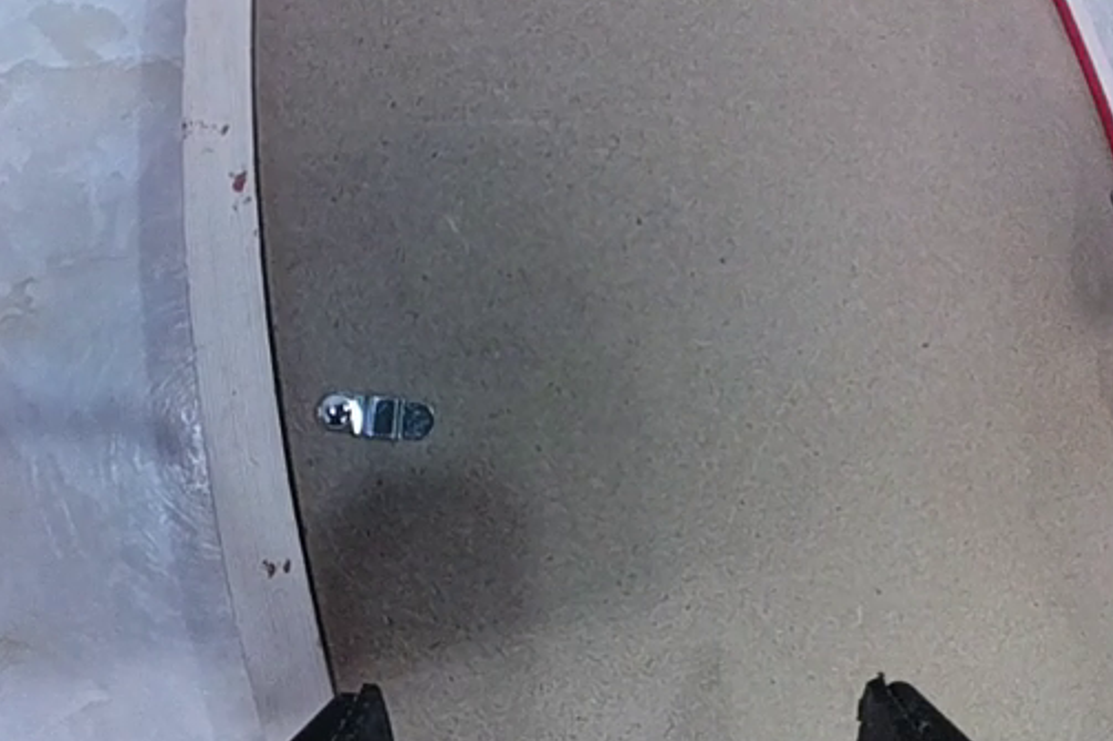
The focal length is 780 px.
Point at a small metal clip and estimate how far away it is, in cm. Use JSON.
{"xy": [357, 414], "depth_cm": 15.0}
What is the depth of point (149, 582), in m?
0.137
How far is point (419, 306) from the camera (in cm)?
15.9
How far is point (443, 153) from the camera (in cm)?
16.7
